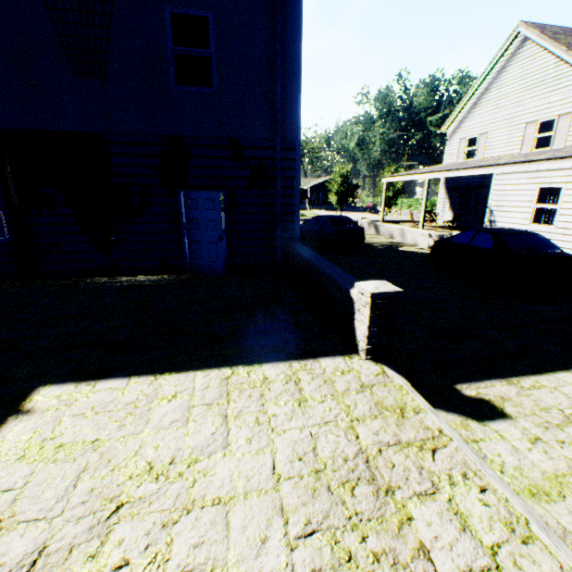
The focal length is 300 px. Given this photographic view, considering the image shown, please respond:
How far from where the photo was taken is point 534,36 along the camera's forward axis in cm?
1553

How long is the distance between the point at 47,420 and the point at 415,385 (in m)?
4.38

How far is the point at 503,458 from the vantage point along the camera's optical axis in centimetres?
292

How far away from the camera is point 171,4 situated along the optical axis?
6471 millimetres

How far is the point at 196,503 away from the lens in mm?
2134

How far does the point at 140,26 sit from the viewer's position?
648 centimetres

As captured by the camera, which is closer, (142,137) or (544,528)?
(544,528)

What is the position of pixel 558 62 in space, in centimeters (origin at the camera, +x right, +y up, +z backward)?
(1376, 1129, -1486)

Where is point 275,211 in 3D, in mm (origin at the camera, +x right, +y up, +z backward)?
(-292, 2070, -8197)

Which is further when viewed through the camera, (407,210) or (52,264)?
(407,210)

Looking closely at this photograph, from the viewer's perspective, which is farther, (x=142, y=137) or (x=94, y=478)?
(x=142, y=137)

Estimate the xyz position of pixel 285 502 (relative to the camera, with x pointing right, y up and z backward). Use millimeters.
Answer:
(-3, -1555, -2143)

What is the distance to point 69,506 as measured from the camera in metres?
2.10

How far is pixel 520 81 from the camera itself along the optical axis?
16792 mm

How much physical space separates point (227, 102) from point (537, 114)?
18094 millimetres

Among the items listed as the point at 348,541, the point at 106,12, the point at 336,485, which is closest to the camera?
the point at 348,541

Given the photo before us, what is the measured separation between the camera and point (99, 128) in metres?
6.87

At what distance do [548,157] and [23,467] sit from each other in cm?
1593

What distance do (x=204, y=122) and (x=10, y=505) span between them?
7.58 meters

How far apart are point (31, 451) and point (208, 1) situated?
877 centimetres

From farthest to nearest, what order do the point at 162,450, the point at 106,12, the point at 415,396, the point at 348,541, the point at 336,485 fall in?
1. the point at 106,12
2. the point at 415,396
3. the point at 162,450
4. the point at 336,485
5. the point at 348,541

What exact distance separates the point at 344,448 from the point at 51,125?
8730 millimetres

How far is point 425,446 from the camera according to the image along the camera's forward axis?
2.62 m
